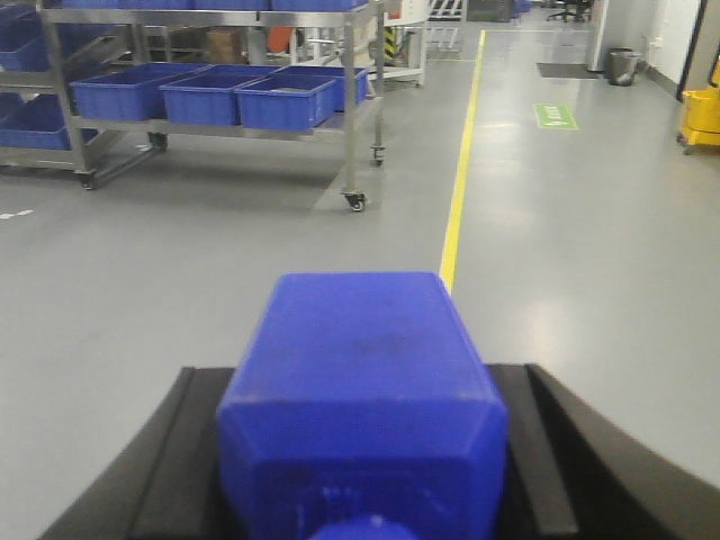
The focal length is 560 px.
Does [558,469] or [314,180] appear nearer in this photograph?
[558,469]

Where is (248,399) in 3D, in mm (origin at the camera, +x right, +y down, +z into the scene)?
(-15, 21, 79)

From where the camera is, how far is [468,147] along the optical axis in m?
3.439

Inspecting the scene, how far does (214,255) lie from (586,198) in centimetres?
175.3

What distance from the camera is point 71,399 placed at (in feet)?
5.031

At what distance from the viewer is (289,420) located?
0.076 m

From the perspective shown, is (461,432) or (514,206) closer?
(461,432)

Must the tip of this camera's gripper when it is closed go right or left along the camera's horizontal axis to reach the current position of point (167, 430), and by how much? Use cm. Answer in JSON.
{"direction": "left", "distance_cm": 3.3}

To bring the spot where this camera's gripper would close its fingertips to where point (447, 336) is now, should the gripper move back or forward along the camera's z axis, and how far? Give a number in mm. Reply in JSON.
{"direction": "back", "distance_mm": 28}

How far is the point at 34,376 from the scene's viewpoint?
1.622 m

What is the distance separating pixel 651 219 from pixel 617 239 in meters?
0.275

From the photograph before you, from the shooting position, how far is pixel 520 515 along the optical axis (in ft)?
0.272

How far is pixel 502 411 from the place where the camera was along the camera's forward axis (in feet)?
0.252

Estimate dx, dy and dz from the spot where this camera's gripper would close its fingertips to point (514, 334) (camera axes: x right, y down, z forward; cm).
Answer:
(49.1, 23.0, 164.7)

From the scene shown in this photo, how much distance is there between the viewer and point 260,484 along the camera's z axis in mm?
71

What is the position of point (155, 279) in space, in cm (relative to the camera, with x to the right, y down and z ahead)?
(-75.0, 10.2, 209.4)

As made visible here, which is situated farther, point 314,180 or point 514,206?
point 314,180

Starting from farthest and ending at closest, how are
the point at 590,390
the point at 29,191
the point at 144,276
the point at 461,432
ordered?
the point at 29,191 → the point at 144,276 → the point at 590,390 → the point at 461,432

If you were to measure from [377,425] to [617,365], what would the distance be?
1754mm

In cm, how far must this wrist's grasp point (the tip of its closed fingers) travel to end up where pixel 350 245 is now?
218.3

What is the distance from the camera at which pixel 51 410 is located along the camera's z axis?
4.919 ft

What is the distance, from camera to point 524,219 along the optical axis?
98.58 inches

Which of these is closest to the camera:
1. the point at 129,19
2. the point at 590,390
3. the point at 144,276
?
the point at 590,390

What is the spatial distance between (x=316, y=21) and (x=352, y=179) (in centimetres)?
67.3

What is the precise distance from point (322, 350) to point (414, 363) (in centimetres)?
1.6

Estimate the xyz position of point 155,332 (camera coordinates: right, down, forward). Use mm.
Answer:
(-644, 256, 1798)

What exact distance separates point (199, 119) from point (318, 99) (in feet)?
1.782
